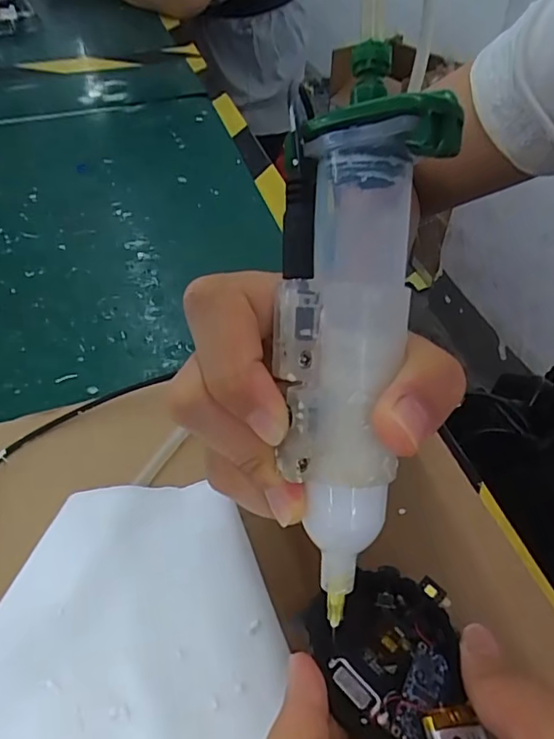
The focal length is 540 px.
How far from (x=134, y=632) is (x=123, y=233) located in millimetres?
264

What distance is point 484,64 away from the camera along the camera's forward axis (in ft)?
0.913

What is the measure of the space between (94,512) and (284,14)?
0.920 m

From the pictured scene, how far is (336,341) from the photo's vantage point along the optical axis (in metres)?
0.143

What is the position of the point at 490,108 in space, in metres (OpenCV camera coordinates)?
(0.109, -0.134, 0.277)

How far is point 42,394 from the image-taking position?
274 mm

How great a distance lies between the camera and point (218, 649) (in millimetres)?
186

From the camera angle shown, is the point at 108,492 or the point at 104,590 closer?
the point at 104,590

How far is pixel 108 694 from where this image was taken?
0.582ft

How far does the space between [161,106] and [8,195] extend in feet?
0.569

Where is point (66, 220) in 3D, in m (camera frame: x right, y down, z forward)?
(-0.147, -0.105, 0.379)

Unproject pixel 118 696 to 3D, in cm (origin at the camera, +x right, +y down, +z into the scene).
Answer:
(-5.2, 10.7, 17.7)

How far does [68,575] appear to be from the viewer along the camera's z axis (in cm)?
19.7

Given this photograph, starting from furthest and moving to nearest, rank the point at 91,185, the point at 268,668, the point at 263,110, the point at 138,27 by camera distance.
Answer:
the point at 263,110 → the point at 138,27 → the point at 91,185 → the point at 268,668

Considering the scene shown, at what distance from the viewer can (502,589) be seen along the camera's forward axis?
0.208 metres

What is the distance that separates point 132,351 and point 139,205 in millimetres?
148

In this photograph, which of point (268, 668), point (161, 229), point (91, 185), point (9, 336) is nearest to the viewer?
point (268, 668)

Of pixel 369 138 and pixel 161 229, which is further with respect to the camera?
pixel 161 229

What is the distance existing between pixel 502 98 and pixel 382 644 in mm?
255

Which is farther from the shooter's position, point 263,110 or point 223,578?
point 263,110

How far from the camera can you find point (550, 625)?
200 mm

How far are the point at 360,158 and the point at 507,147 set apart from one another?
0.608 feet

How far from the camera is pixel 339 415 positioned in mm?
142
